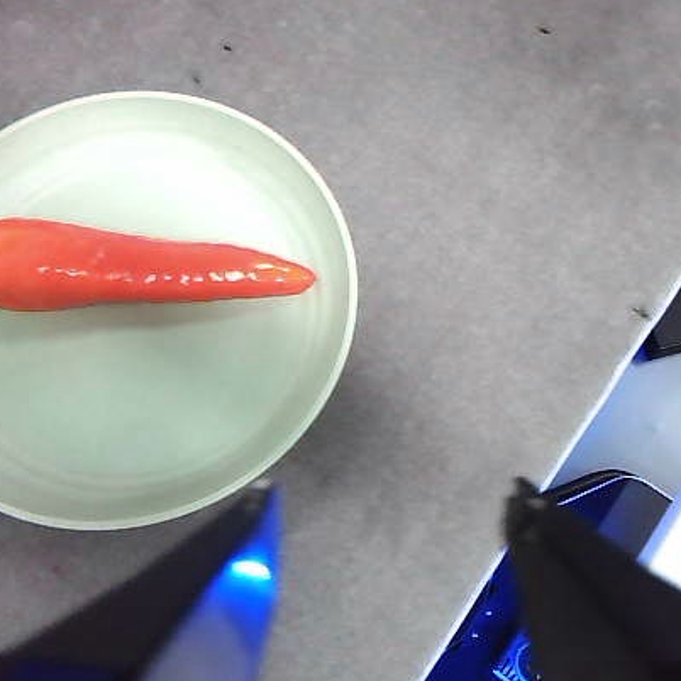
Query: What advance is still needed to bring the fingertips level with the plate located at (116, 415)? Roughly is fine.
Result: 0.19 meters
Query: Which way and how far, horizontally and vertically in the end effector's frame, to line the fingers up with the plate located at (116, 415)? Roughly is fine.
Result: 0.12 meters left, then 0.07 meters down
